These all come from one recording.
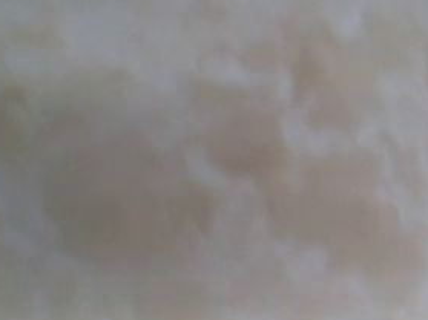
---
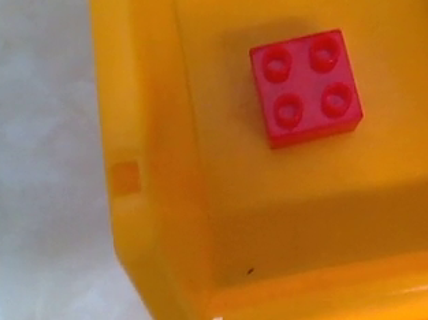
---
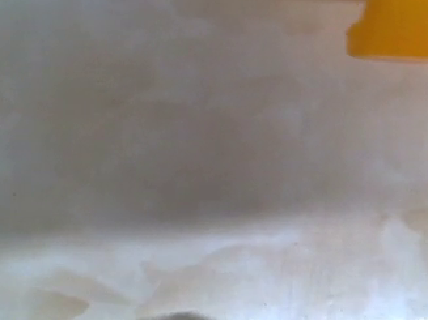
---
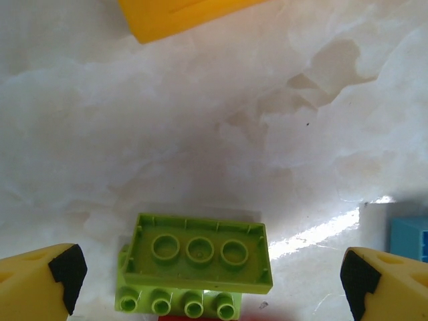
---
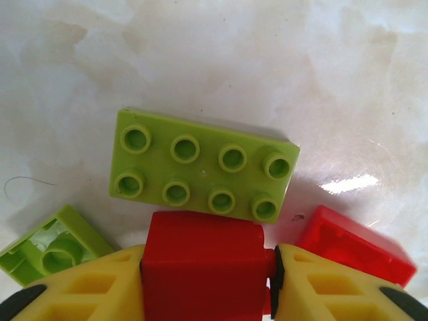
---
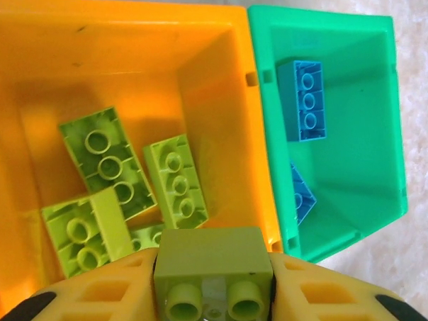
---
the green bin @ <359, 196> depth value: 22.9 centimetres
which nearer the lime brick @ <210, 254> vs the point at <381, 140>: the lime brick @ <210, 254>
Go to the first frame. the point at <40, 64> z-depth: 28.5 centimetres
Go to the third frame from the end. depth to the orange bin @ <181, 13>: 9.6 centimetres
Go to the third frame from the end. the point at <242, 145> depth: 13.5 centimetres
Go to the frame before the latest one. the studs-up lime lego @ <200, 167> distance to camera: 9.0 centimetres
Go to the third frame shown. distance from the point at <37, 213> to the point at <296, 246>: 6.6 centimetres
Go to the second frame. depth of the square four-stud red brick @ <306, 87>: 17.6 centimetres
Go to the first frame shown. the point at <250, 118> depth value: 29.0 centimetres
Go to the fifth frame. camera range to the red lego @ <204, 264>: 7.7 centimetres
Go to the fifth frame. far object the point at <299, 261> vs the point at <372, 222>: the point at <372, 222>
